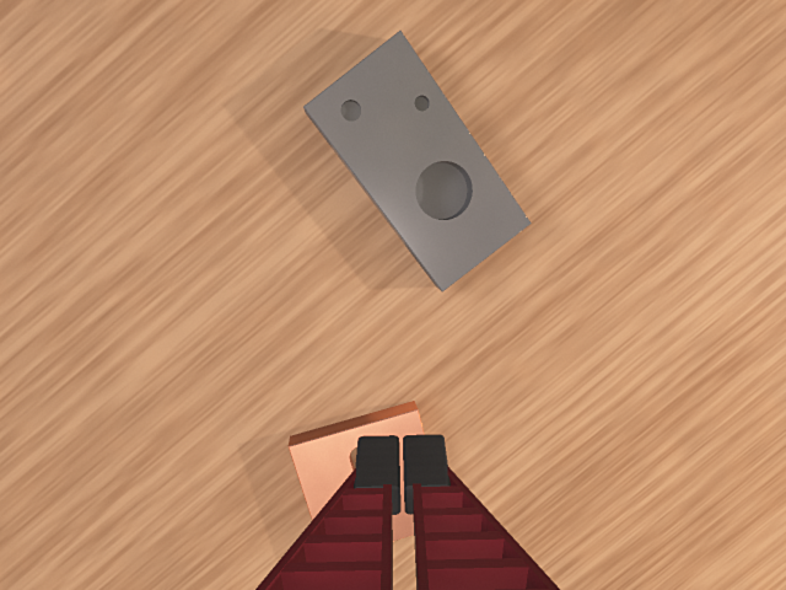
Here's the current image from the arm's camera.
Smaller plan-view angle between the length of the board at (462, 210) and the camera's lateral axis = 53 degrees
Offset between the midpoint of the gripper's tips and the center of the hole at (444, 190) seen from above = 7.5 centimetres
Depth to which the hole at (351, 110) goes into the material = 0.3 centimetres
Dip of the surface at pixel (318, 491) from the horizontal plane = 0 degrees
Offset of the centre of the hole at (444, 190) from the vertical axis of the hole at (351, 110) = 5.8 centimetres
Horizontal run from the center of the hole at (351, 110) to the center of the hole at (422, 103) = 3.4 centimetres
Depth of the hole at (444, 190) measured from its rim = 1.0 centimetres
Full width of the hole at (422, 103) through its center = 0.7 centimetres
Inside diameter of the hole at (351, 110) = 0.9 centimetres
